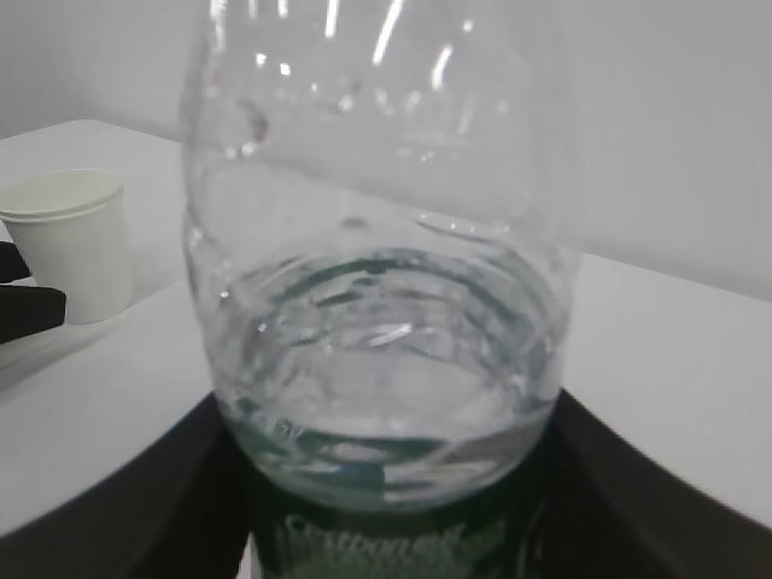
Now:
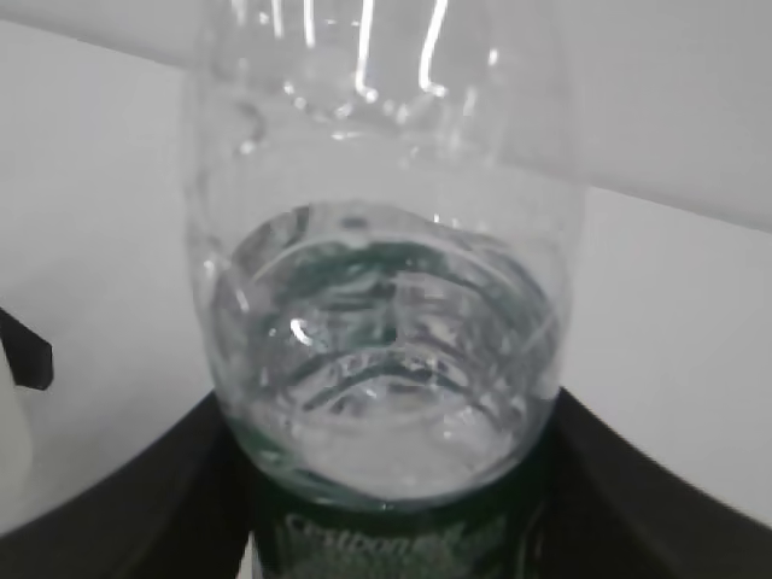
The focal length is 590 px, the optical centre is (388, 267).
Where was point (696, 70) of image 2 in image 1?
out of view
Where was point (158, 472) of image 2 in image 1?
on the gripper
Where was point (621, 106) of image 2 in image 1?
out of view
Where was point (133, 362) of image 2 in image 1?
hidden
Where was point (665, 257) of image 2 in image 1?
out of view
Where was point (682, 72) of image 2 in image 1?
out of view
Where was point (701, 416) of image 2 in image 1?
out of view
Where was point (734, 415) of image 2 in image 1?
out of view
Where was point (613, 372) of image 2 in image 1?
out of view
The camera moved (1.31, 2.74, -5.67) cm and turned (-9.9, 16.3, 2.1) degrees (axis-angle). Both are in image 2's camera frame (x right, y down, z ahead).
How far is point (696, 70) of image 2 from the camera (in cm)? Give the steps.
In image 1: out of view, so can't triangulate
Estimated depth ≈ 40.6 cm
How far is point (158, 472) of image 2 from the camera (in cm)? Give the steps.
In image 1: it moves with the camera, so can't triangulate
Estimated depth ≈ 8.1 cm
